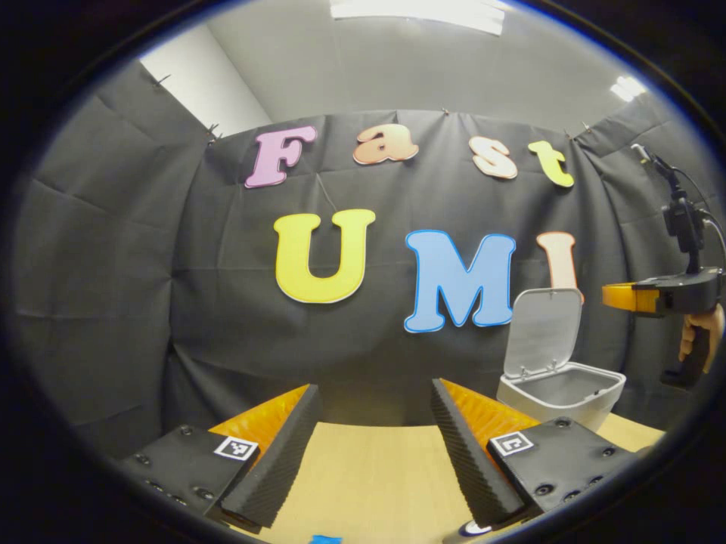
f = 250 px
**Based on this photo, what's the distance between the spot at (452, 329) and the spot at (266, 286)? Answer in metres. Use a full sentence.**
Taking depth into account, the spot at (452, 329) and the spot at (266, 286) are 0.540 metres apart.

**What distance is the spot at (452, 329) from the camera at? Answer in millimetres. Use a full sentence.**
The spot at (452, 329) is at a depth of 602 millimetres.

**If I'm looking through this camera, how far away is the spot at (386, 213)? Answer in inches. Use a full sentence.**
The estimated depth of the spot at (386, 213) from the camera is 25.7 inches.

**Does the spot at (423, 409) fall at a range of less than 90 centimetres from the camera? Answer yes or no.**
Yes.

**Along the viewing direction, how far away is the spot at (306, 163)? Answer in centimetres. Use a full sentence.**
Along the camera's viewing axis, the spot at (306, 163) is 70.6 centimetres out.

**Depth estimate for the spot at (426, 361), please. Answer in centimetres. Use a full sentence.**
The camera sees the spot at (426, 361) at a depth of 59.9 centimetres.

